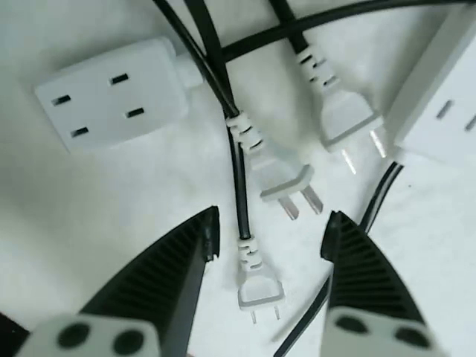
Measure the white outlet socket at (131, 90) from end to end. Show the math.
Physical size ≈ 5.7 cm
Edges: (51, 122), (195, 66)
Apparent size = √((195 − 51)² + (122 − 66)²) = 155 px
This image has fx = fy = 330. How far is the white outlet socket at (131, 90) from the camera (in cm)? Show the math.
Depth = focal length × physical size / apparent size = 330 × 5.7 / 155 = 12.1 cm
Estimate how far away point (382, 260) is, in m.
0.10
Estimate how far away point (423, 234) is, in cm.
17.5
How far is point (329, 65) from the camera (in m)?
0.13
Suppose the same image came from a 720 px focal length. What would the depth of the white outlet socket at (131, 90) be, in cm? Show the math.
Depth = focal length × physical size / apparent size = 720 × 5.7 / 155 = 26.5 cm
